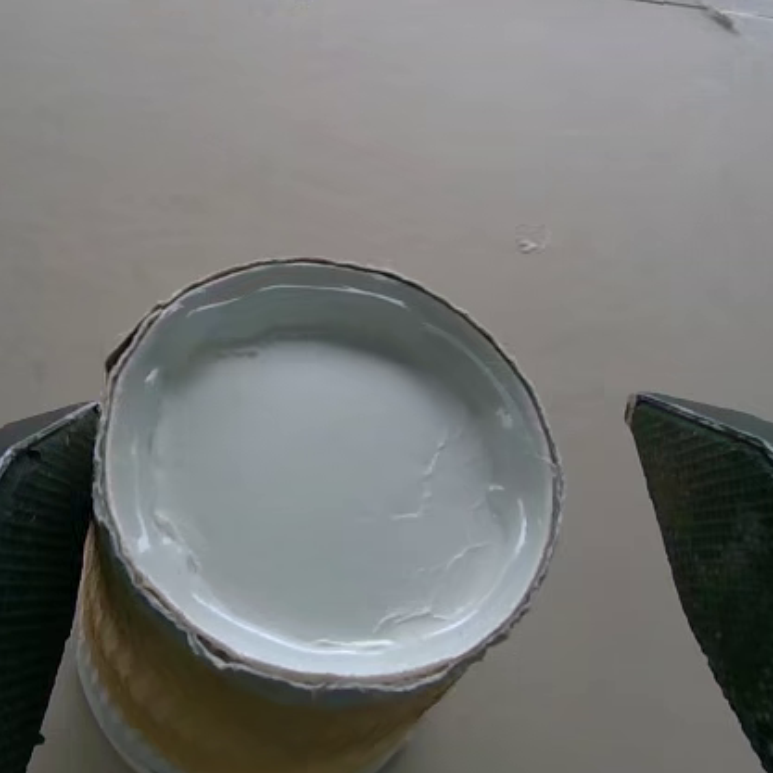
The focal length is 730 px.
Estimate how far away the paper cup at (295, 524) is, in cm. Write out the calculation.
True size: about 5.4 cm
Endpoints: (95, 506), (551, 547)
Apparent size = sqrt((551 - 95)^2 + (547 - 506)^2) = 458 px
Depth = focal length * true size / apparent size = 730 * 5.4 / 458 = 8.6 cm
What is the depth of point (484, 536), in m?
0.089
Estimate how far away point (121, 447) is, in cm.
8.4
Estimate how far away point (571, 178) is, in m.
0.233
